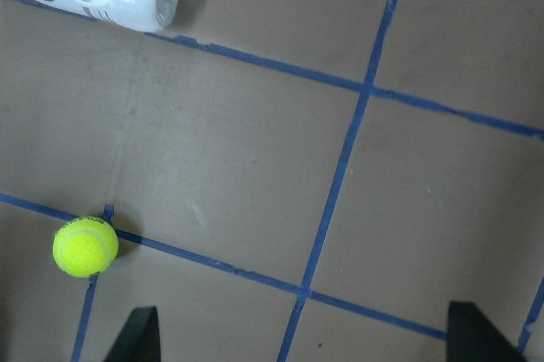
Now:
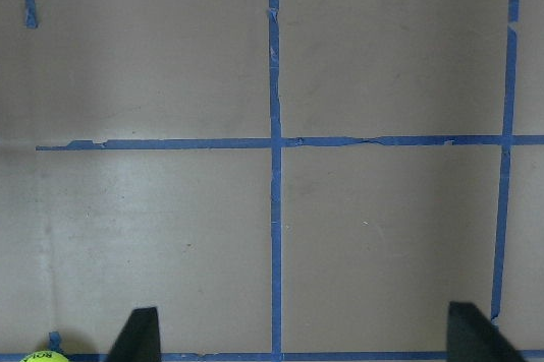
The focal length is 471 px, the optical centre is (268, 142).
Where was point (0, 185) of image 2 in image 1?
[104, 57]
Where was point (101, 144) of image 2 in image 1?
[203, 46]
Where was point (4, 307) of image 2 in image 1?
[74, 169]
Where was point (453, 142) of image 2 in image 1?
[542, 138]
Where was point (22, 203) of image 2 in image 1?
[118, 80]
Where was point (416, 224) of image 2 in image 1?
[478, 207]
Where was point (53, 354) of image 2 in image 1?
[104, 222]
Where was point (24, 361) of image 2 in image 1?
[79, 219]
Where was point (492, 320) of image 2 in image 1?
[525, 324]
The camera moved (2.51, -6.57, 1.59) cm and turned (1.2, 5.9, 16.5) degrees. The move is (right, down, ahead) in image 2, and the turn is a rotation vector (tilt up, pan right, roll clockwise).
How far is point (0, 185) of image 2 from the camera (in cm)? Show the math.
Same point in image 1: (104, 57)
Lens distortion: small
With the camera's turn undone = (104, 57) rotated by (-1.2, -5.9, -16.5) degrees = (31, 123)
Shift in y = 123 - 185 = -62 px
Pixels from centre = 123 - 142 = -19 px
Depth = (focal length × move down - pixels from centre × move ahead) / shift = (471 × (-6.57) - (-19) × 1.59) / (-62) = (-3094.47 - (-30.21)) / (-62) = -3064.26 / (-62) = 49.4 cm
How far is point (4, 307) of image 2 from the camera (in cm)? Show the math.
Same point in image 1: (74, 169)
Lens distortion: small
With the camera's turn undone = (74, 169) rotated by (-1.2, -5.9, -16.5) degrees = (33, 244)
Shift in y = 244 - 307 = -63 px
Pixels from centre = 244 - 142 = 102 px
Depth = (focal length × move down - pixels from centre × move ahead) / shift = (471 × (-6.57) - 102 × 1.59) / (-63) = (-3094.47 - 162.18) / (-63) = -3256.65 / (-63) = 51.7 cm
